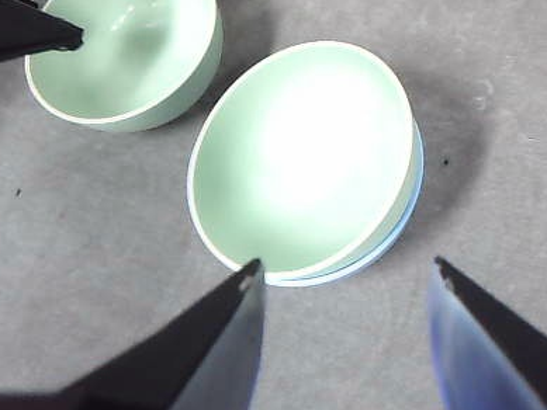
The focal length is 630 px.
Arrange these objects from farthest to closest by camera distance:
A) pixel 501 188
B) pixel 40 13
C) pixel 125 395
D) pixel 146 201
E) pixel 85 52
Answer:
pixel 85 52 → pixel 146 201 → pixel 40 13 → pixel 501 188 → pixel 125 395

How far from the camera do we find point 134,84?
475 mm

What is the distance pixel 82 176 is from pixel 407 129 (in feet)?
0.798

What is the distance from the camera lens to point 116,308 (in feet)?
1.373

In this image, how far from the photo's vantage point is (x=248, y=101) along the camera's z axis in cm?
39.6

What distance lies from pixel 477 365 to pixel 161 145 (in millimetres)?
376

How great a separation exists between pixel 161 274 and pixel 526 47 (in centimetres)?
27.5

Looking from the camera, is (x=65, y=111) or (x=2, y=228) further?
(x=2, y=228)

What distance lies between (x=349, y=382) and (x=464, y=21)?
0.794ft

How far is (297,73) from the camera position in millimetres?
389

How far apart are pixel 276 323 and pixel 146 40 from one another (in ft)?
0.790

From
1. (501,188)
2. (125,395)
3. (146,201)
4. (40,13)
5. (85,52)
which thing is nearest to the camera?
(125,395)

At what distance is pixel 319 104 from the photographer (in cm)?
40.0

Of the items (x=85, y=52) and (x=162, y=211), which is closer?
(x=162, y=211)

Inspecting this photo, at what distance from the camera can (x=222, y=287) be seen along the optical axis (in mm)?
117

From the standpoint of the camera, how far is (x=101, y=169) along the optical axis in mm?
458

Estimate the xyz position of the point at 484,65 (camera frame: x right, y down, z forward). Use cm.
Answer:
(13.6, -9.0, 39.2)

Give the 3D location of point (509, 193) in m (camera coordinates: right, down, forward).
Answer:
(0.139, -0.006, 0.361)

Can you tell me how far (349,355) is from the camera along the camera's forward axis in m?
0.364

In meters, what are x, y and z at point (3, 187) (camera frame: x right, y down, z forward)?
(-0.189, -0.014, 0.477)

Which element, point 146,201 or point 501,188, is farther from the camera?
point 146,201

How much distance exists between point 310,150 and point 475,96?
11.2 centimetres

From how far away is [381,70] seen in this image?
1.121 feet
